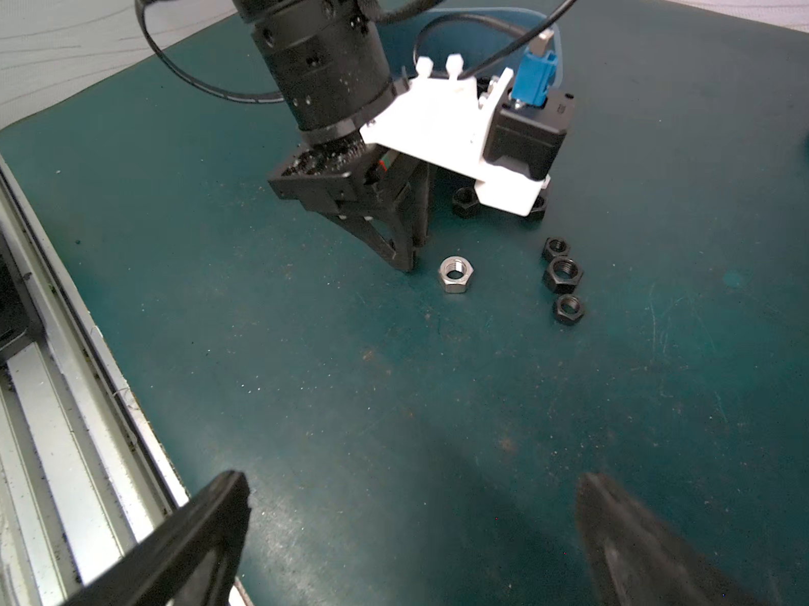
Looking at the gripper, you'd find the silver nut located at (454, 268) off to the right in this shot.
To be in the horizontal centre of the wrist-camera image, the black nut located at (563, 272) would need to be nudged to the left.
